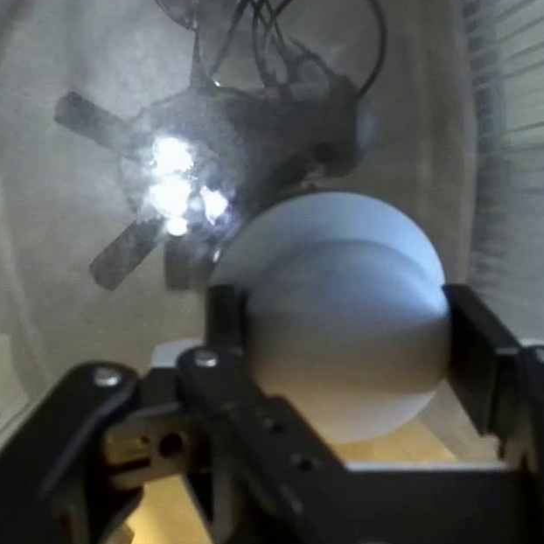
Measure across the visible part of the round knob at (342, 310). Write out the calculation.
Real size ≈ 6.2 cm
Opposite edges: (294, 199), (395, 429)
Apparent size = √((395 − 294)² + (429 − 199)²) = 251 px
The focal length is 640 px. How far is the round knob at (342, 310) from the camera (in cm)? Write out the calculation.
Distance = focal length × real size / apparent size = 640 × 6.2 / 251 = 15.8 cm
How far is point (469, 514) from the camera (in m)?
0.09
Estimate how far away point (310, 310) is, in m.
0.15
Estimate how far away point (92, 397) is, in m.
0.11
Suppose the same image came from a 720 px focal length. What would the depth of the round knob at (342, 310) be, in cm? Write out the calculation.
Distance = focal length × real size / apparent size = 720 × 6.2 / 251 = 17.8 cm
